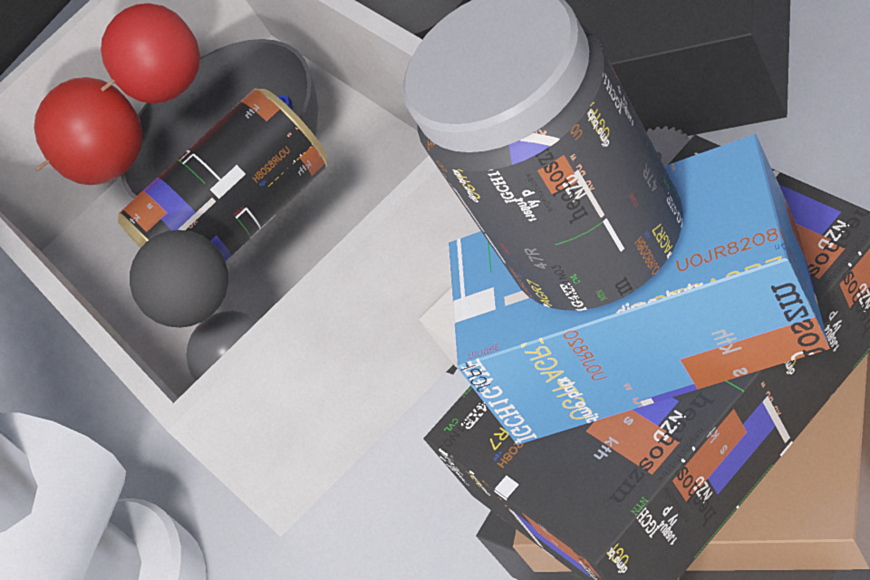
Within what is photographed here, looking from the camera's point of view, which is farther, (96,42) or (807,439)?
(96,42)

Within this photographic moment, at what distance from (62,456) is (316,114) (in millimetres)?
322

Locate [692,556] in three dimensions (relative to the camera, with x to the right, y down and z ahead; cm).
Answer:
(11.0, 11.4, 68.6)

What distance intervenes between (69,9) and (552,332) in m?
0.854

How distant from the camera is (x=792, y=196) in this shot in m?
0.709

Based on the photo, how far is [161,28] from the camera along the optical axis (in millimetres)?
1033

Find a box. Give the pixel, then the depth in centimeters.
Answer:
(657,331), 63.9 centimeters

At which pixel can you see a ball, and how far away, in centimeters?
(178, 278), 90.2 centimeters

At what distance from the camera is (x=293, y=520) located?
922 millimetres

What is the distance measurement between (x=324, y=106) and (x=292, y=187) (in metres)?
0.165

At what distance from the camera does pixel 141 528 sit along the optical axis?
925 millimetres

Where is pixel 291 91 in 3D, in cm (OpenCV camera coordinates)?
(-10.0, -13.9, 112.0)

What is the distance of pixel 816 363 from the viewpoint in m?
0.688

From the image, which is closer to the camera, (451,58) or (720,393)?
(451,58)

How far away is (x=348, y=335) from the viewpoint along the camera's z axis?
0.882 meters

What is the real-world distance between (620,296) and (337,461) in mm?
337

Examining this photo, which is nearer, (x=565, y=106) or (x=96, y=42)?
(x=565, y=106)

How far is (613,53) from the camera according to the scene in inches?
36.56

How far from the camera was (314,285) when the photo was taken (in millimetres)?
853
